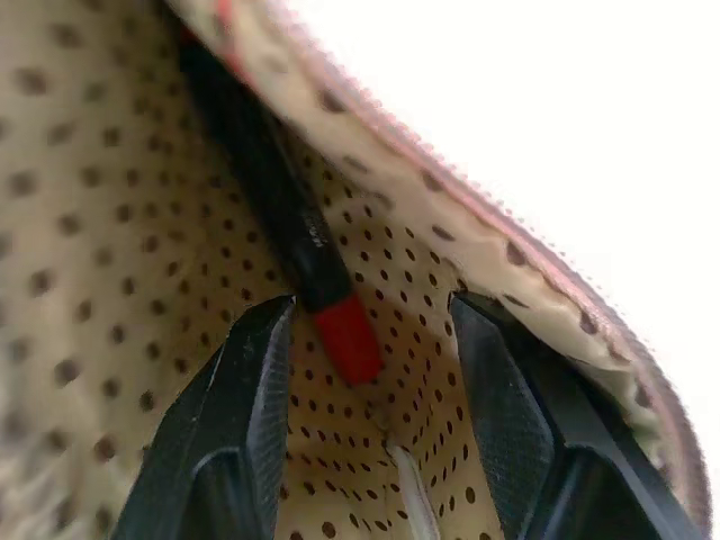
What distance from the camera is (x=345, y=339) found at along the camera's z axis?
0.451 ft

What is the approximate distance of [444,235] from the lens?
0.062 metres

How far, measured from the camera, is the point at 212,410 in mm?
63

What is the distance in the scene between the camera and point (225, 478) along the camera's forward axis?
59 mm

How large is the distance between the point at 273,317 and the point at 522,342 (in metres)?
0.043

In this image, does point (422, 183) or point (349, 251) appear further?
point (349, 251)

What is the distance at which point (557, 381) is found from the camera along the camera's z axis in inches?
2.55

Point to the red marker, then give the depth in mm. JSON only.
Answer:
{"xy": [304, 264], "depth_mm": 128}

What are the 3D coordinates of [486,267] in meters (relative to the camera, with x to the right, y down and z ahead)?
(0.018, 0.000, 0.062)

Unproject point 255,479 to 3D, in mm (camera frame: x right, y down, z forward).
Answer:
(-14, 29, 61)

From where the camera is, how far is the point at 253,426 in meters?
0.062

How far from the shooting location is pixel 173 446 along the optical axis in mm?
59

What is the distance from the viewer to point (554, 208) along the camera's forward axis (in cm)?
6.0

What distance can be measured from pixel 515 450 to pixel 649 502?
18 millimetres

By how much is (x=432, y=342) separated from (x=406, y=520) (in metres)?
0.052

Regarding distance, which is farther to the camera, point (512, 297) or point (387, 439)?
point (387, 439)
